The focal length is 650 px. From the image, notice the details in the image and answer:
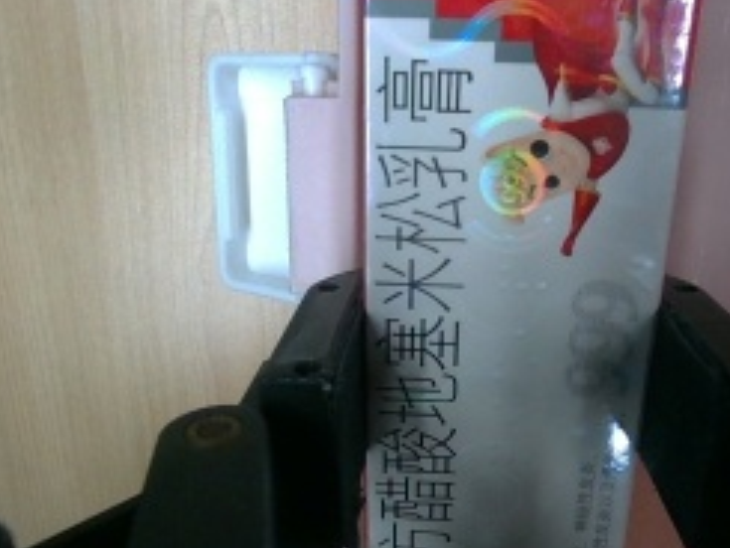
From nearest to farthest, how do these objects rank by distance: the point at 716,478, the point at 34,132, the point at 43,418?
the point at 716,478 → the point at 34,132 → the point at 43,418

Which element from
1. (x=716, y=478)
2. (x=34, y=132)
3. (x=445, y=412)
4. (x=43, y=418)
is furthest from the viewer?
(x=43, y=418)

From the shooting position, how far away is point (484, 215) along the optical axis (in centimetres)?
8.3

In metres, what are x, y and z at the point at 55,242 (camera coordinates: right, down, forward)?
(-0.114, -0.011, 0.253)

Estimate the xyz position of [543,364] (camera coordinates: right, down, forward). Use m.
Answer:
(0.025, 0.012, 0.086)

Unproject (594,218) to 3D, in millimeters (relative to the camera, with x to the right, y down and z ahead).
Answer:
(30, -7, 81)

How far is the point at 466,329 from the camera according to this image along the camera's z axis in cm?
8.7

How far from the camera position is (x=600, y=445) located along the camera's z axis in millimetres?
87

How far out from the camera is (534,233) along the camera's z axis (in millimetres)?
82

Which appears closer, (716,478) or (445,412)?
(716,478)

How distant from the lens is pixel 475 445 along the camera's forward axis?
9.0cm

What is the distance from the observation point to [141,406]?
266mm

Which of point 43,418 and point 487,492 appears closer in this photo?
point 487,492

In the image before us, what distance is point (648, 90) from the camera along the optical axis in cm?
7.6

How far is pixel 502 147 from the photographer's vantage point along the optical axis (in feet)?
0.265

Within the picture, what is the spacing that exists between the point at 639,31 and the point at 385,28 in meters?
0.030

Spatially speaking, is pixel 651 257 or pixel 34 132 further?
pixel 34 132

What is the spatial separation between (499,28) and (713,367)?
0.047 m

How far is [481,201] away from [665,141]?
24 mm

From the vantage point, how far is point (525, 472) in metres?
0.090

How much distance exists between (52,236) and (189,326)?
0.059m
